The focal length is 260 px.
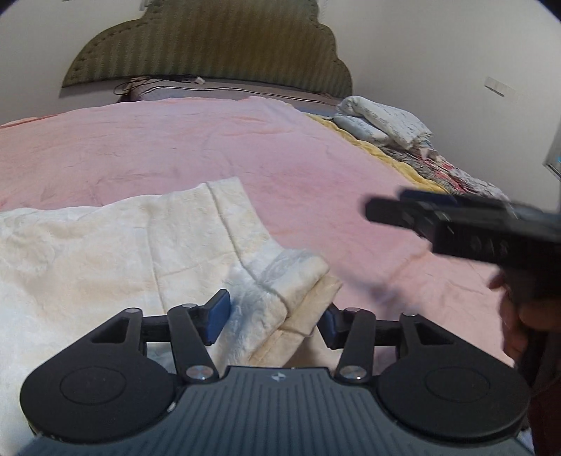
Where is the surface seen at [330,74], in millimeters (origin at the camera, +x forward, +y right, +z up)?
(1763, 419, 1258)

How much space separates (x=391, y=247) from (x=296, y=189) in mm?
166

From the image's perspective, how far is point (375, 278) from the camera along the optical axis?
0.937 ft

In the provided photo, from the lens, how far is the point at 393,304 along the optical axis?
26.1 cm

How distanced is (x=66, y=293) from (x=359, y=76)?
8.156 feet

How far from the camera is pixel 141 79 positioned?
3.470 feet

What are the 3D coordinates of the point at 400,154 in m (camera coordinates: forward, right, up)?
(0.905, 0.475, 0.308)

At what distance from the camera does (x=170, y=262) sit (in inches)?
7.35

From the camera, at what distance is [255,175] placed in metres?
0.404

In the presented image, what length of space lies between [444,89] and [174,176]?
201.7cm

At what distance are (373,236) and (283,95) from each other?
143.6 centimetres

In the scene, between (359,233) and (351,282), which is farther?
(359,233)

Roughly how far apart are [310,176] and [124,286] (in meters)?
0.364

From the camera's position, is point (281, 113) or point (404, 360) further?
point (281, 113)

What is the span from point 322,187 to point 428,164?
0.764 m

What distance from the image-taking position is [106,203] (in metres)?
0.266

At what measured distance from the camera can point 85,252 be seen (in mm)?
164

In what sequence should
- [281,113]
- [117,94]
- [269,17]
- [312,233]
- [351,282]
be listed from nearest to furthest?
[351,282] < [312,233] < [281,113] < [117,94] < [269,17]

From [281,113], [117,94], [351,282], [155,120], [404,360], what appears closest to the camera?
[404,360]

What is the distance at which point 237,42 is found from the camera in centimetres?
126.1

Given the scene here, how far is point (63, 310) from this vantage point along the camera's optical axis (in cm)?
12.6

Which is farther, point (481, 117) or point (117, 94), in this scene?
point (481, 117)

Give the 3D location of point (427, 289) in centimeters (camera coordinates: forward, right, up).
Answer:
(29.5, 19.4, -7.1)
